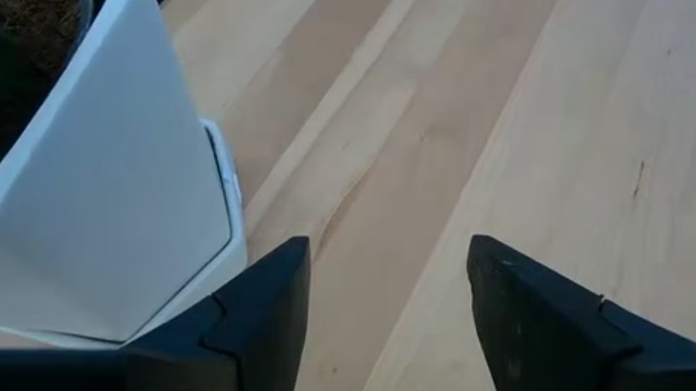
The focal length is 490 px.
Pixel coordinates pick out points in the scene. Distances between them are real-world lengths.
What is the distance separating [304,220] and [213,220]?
0.05 metres

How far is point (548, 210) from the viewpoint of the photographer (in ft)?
0.76

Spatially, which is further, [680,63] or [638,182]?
[680,63]

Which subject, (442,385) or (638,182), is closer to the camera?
(442,385)

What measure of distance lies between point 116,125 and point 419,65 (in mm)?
193

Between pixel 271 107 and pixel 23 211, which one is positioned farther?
pixel 271 107

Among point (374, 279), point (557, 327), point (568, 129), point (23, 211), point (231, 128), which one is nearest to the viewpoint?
point (557, 327)

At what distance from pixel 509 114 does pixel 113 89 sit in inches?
7.93

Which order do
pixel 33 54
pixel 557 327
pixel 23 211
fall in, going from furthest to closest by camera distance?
pixel 33 54 → pixel 23 211 → pixel 557 327

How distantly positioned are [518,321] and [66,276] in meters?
0.12

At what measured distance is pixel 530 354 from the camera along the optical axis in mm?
79

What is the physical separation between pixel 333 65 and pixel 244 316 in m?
0.24

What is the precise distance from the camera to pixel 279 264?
89mm

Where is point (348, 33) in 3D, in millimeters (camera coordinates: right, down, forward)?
(0, -101, 298)

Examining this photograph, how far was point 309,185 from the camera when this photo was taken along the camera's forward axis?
252 mm

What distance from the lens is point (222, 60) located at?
0.977 ft

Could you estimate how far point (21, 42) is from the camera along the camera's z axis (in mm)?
147

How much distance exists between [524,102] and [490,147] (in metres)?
0.04

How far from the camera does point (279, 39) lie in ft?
0.99

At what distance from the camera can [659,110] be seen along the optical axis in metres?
0.25

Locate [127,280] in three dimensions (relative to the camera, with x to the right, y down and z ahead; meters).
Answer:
(-0.077, 0.030, 0.169)

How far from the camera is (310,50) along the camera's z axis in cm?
29.5

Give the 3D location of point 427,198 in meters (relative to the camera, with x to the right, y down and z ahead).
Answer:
(0.039, 0.001, 0.242)
